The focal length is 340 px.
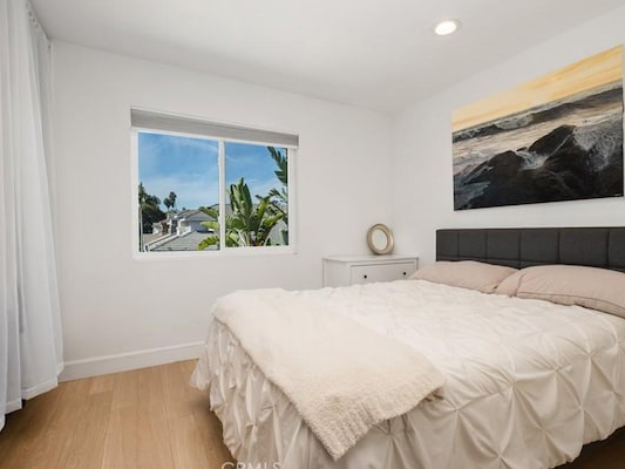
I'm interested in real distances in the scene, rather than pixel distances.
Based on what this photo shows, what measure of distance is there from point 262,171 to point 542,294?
101 inches

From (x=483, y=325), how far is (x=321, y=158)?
2391 millimetres

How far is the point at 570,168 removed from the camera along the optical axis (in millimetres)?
2166

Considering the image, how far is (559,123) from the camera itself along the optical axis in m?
2.21

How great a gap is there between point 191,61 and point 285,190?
136cm

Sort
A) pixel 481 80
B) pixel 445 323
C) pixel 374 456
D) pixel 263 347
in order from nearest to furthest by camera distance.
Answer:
pixel 374 456, pixel 263 347, pixel 445 323, pixel 481 80

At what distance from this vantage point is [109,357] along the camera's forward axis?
263 centimetres

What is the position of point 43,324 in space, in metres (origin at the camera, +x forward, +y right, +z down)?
(1.92, -1.43, 0.48)

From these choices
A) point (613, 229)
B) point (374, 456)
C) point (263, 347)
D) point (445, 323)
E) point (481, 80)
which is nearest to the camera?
point (374, 456)

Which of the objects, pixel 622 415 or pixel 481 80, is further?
pixel 481 80

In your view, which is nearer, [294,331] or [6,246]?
[294,331]

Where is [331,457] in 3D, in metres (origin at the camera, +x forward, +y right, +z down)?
(0.87, 0.05, 0.55)

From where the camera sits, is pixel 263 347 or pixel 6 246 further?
pixel 6 246

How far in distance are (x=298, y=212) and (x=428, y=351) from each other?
7.59 feet

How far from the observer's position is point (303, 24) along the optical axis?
217 cm

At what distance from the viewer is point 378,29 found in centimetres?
222

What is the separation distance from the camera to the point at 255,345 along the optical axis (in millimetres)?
1323

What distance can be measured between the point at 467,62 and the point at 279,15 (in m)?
1.51

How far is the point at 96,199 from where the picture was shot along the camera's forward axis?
2.60 meters

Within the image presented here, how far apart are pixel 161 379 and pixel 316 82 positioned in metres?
2.65

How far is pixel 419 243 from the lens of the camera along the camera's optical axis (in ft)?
11.3

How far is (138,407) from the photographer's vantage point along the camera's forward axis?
6.92 ft

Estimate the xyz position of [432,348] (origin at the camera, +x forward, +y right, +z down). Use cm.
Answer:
(118, 42, 40)
